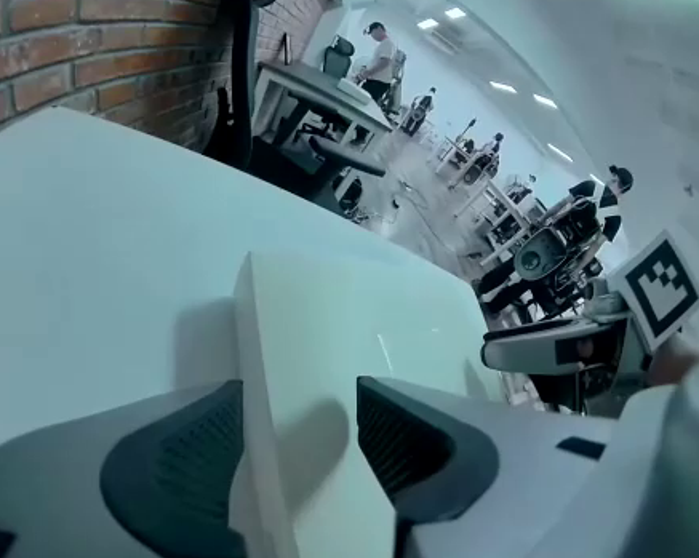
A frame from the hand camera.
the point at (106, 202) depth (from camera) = 15.7 cm
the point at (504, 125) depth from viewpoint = 380.7 cm
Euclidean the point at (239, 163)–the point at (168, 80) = 31.2 cm
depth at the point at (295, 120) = 97.7 cm
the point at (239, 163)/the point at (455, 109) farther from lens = The point at (455, 109)
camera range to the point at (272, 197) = 29.7 cm
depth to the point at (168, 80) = 40.4 cm
